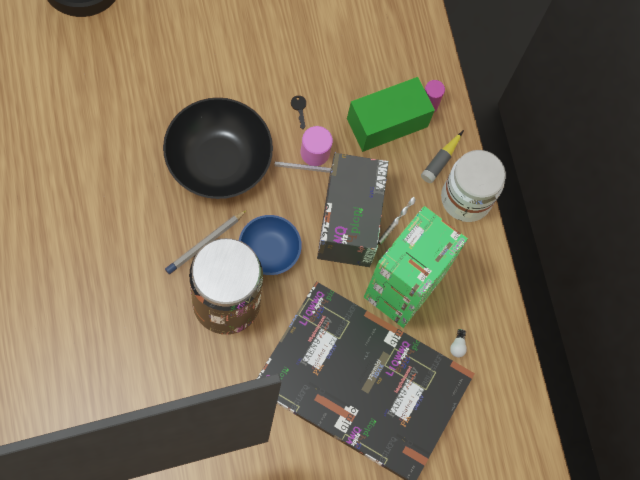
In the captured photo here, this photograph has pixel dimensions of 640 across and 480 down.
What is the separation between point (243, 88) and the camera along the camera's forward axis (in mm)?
1557

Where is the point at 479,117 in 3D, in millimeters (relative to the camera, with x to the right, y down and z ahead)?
(351, -269, 2528)

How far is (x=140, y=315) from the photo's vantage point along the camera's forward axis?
1.450 m

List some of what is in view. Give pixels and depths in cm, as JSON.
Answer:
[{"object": "bowl", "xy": [273, 242], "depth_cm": 148.8}, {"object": "pencil", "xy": [202, 242], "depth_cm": 147.5}]

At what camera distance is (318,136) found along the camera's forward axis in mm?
1495

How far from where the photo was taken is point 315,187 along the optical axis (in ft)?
4.989

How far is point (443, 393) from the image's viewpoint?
1431 mm

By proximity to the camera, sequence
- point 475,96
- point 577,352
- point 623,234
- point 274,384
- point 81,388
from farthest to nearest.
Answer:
point 475,96 > point 577,352 > point 623,234 > point 81,388 > point 274,384

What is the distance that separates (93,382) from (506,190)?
1292 mm

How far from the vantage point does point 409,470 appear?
1.399 meters

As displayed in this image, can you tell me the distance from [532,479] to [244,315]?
41.2cm

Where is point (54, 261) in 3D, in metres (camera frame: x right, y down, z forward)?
(-0.338, 0.027, 1.463)

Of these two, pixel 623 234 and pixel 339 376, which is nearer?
pixel 339 376

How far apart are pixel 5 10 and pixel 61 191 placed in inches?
10.90

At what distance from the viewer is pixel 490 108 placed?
2537mm

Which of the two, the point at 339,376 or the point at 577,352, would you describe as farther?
the point at 577,352

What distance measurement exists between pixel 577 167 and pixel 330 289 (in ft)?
2.748

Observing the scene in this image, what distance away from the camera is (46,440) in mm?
913
